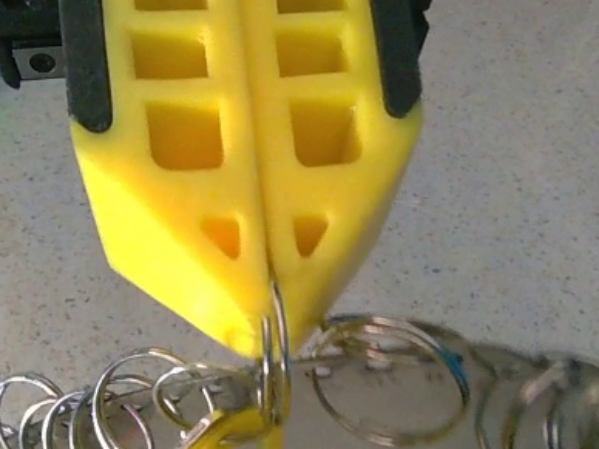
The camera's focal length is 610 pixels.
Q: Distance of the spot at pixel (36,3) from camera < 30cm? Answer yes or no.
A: yes
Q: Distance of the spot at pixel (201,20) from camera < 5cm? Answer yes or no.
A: no
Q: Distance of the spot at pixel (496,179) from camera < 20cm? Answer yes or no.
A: no
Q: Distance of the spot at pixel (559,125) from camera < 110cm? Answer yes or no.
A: yes
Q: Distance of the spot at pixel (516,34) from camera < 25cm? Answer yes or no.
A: no
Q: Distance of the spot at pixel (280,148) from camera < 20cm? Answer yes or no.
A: yes
